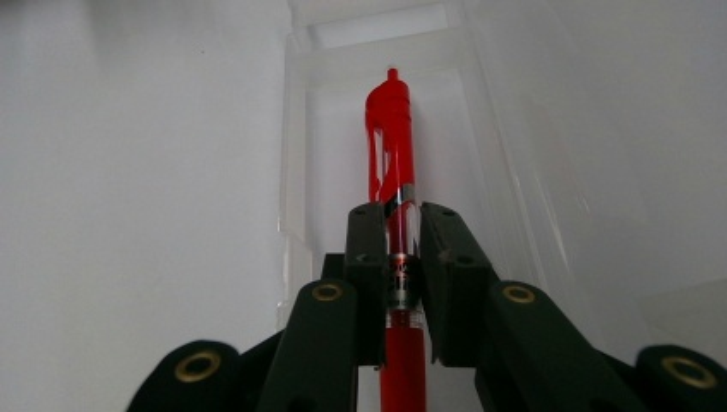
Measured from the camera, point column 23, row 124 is 7 inches away.
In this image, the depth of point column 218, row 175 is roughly 6 inches.
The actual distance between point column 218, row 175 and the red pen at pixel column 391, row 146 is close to 3 inches.
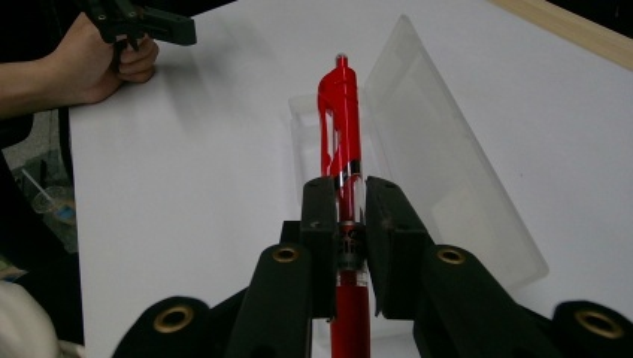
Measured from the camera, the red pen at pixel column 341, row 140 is 4 inches away.
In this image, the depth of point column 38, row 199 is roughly 44 inches.
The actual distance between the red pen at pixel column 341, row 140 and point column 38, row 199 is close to 56 inches.
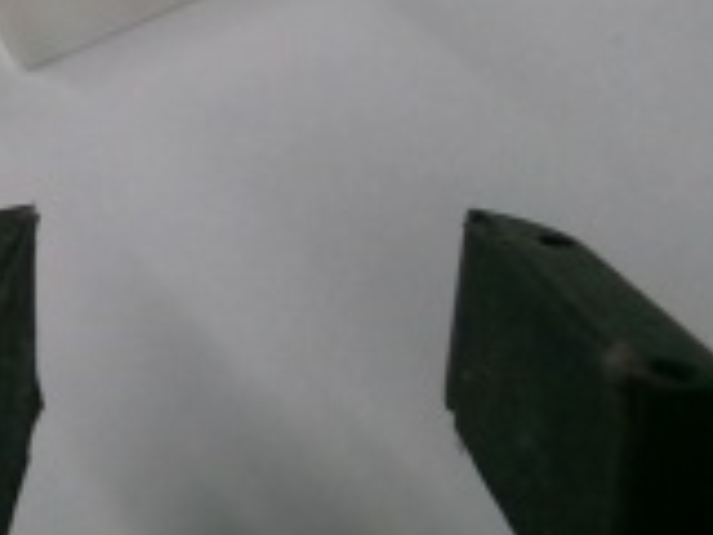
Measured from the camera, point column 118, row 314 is 6 inches away.
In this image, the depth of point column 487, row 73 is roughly 6 inches.
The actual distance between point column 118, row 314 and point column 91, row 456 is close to 1 inch.
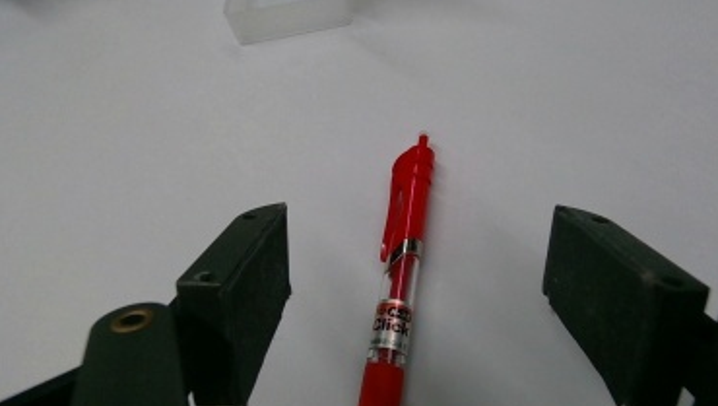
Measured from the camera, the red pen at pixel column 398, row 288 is 5 inches away.
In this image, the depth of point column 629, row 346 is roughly 3 inches.
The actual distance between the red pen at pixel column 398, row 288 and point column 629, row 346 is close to 3 inches.
